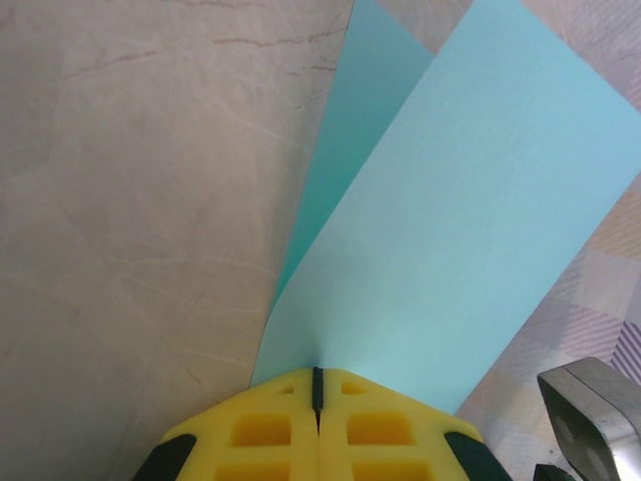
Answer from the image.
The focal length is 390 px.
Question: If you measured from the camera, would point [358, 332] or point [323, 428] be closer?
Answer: Point [323, 428].

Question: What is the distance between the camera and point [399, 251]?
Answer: 9.0 cm.

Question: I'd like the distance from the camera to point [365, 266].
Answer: 8.8 cm.

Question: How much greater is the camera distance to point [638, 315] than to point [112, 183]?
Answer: 47.3 cm.

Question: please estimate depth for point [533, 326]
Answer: 21.4 cm.

